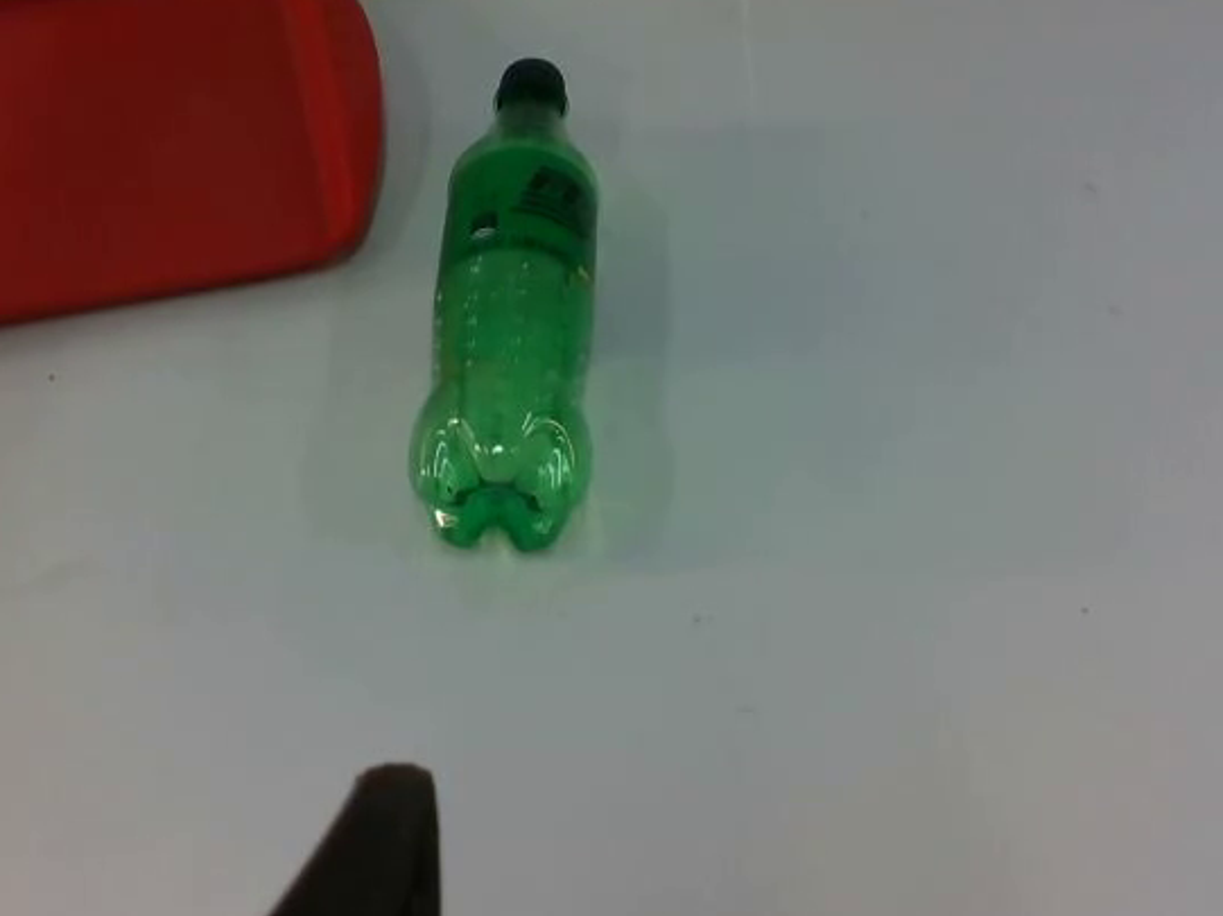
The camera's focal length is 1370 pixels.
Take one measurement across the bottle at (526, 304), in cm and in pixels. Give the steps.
Real size ~ 5.7 cm
Opposite edges: (434, 298), (590, 309)
Size in the image = sqrt((590 - 434)**2 + (309 - 298)**2) = 156 px
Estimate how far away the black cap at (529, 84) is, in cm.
61.1
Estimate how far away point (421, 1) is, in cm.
71.5
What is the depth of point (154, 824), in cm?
42.6
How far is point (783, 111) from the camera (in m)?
0.639
